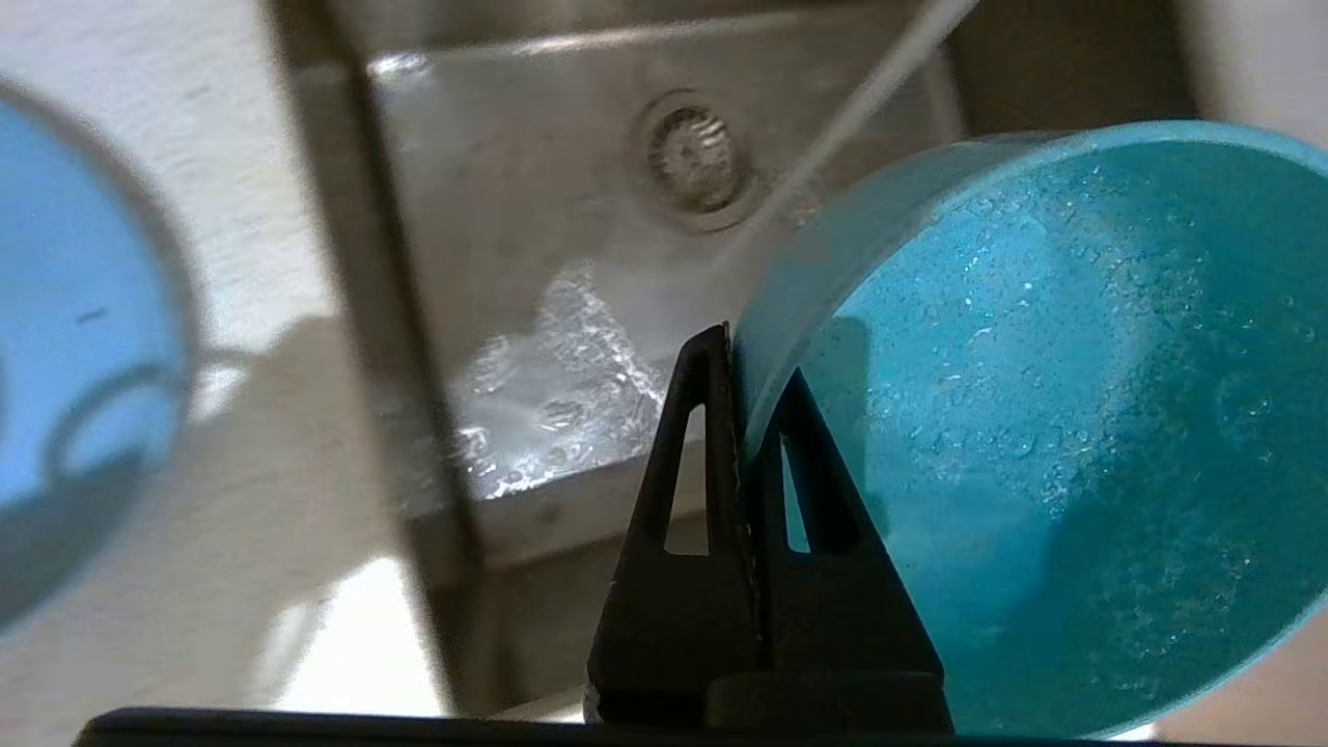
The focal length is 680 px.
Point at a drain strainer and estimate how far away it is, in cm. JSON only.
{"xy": [693, 172], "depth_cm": 52.9}
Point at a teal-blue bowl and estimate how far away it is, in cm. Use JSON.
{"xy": [1044, 307], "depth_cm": 14.3}
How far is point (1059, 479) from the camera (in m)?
0.149
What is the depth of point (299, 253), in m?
0.258
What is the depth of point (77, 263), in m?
0.224
